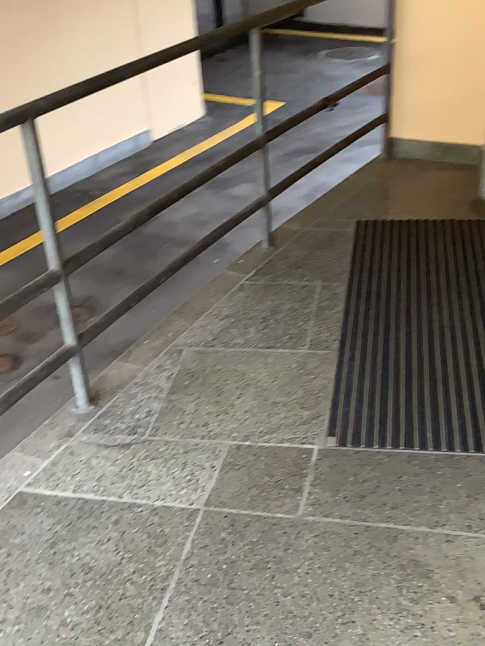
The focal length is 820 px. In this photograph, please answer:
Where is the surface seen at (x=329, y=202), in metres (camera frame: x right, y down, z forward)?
(0.43, -0.59, 4.04)

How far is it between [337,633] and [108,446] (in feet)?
3.19

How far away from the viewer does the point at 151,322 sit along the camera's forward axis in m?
3.07

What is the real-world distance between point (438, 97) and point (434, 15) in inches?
15.9

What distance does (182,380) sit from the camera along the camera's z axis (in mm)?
2756

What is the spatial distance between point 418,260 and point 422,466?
137cm

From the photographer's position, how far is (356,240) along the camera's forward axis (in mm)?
3606

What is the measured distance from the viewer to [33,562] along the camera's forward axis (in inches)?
80.2

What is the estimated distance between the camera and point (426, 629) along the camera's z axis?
1757 millimetres

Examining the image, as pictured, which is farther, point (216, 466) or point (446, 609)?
point (216, 466)

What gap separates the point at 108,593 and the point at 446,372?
52.2 inches

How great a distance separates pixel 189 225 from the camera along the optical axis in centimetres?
309

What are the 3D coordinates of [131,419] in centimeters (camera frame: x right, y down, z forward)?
(-35, 30, 257)

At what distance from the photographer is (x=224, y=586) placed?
75.9 inches

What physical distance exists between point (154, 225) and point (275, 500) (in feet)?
3.84

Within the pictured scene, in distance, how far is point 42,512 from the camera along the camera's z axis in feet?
7.26

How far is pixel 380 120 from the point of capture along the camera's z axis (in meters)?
4.58

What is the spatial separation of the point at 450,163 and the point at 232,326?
2.00 meters

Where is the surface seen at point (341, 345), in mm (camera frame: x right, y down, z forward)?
(347, 80, 2879)
